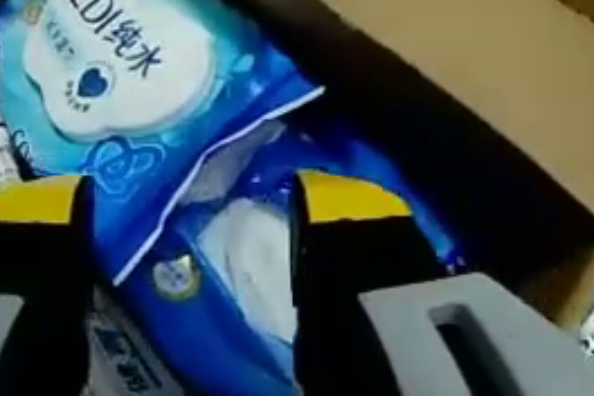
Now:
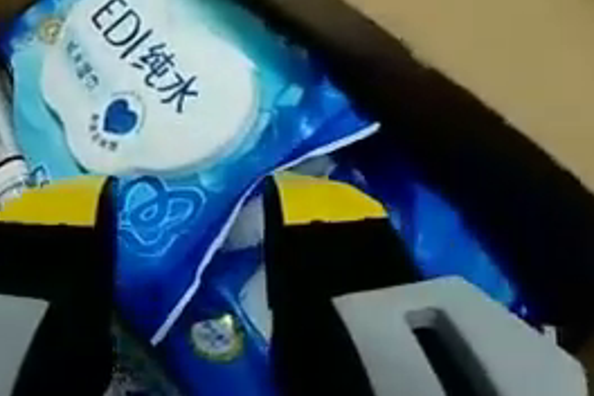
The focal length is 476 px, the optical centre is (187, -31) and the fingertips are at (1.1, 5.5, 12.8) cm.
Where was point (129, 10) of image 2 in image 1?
out of view
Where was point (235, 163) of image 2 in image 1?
[192, 122]
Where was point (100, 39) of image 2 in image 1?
[77, 17]
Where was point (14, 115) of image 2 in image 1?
out of view
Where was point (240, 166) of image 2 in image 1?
[197, 125]
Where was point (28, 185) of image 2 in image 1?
[8, 151]
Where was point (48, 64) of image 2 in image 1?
[30, 40]
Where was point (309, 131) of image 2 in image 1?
[257, 92]
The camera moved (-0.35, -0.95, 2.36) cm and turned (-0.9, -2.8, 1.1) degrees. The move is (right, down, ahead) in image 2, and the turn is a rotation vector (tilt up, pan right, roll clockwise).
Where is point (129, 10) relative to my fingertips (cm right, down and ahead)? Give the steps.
Same point in image 1: out of view, so can't triangulate
Depth by eye ≈ 20.7 cm
Right of the camera = (x - centre x) × depth / focal length = (129 - 187) × 20.7 / 476 = -2.5 cm
Down from the camera = (y - centre y) × depth / focal length = (10 - (-31)) × 20.7 / 476 = 1.8 cm
Offset = (right, down, depth) - fingertips = (-2.5, 1.8, 20.7) - (1.1, 5.5, 12.8) = (-3.6, -3.7, 7.9) cm
Between the fingers? no
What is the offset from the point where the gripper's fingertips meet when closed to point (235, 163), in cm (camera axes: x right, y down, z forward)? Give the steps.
Same point in image 1: (192, 122)
Lens distortion: too large to triangulate
Depth by eye ≈ 14.0 cm
Right of the camera ≈ 1.5 cm
Down from the camera ≈ 6.1 cm
Offset = (right, down, depth) - fingertips = (1.5, 6.1, 14.0) - (1.1, 5.5, 12.8) = (0.4, 0.6, 1.2) cm
Between the fingers? maybe
